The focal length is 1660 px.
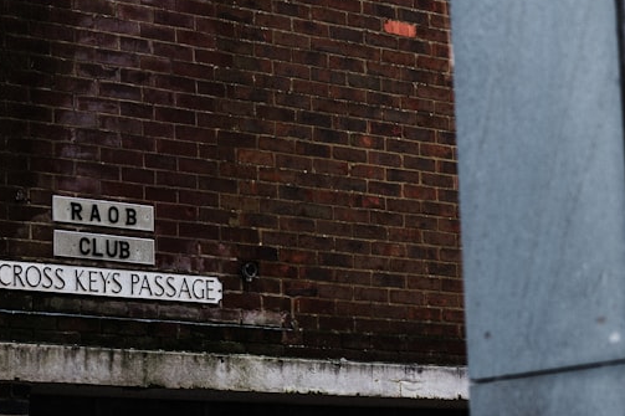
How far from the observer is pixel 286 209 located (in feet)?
29.4

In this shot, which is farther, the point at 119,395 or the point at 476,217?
the point at 119,395

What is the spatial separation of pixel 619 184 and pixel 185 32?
4476mm

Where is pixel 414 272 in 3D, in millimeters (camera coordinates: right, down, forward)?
(574, 365, 9396)

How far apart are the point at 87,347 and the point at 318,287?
1523 mm

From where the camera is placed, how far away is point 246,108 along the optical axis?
29.3 ft

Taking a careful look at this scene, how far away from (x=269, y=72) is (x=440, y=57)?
4.10ft

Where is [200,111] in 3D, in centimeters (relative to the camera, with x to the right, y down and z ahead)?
(-59, -51, 877)

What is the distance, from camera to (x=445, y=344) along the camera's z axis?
30.9 ft

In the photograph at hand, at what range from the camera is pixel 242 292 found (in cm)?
869

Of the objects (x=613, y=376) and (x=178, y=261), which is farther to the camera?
(x=178, y=261)

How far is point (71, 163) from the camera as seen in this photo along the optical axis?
8.26 metres

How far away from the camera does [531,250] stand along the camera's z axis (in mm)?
4895

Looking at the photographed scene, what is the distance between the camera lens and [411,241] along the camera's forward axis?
9.43m

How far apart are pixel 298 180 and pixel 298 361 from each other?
3.41ft

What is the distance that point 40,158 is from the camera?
8.16m

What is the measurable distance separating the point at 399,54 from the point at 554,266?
494cm

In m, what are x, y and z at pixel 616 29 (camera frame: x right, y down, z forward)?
(0.86, -0.50, 4.77)

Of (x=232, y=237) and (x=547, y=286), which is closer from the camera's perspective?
(x=547, y=286)

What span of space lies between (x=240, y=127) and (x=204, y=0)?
706 millimetres

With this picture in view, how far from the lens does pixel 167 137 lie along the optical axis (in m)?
8.62
